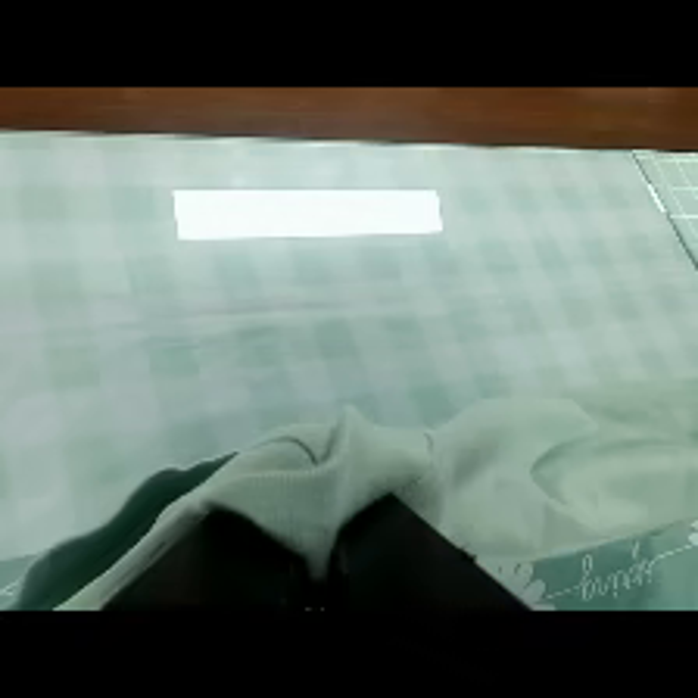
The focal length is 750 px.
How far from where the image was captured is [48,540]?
0.52m

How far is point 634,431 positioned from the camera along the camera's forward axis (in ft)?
2.55

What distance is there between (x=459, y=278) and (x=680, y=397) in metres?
0.29

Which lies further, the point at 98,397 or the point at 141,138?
the point at 141,138

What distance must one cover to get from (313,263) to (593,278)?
35.7cm

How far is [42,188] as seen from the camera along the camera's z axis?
2.110ft

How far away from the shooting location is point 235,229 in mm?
703

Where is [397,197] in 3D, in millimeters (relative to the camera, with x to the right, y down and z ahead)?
(78, -176, 807)

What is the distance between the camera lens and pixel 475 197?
0.86m

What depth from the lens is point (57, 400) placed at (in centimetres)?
56.4

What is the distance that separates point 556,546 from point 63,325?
0.46 m

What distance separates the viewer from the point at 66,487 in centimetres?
53.8

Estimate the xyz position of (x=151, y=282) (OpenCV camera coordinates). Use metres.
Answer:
(-0.149, -0.068, 0.642)

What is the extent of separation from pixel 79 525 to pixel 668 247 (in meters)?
0.79

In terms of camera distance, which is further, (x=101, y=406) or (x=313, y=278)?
(x=313, y=278)

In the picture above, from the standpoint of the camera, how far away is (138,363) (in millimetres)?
603

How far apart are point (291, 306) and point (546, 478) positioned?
0.29m

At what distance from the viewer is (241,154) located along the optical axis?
75.0 centimetres

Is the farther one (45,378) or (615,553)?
(615,553)

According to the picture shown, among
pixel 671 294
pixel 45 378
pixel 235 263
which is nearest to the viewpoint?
pixel 45 378

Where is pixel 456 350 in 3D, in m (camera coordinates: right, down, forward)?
(0.129, -0.010, 0.738)

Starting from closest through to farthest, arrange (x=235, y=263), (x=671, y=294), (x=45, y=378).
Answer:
1. (x=45, y=378)
2. (x=235, y=263)
3. (x=671, y=294)

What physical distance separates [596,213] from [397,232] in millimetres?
304
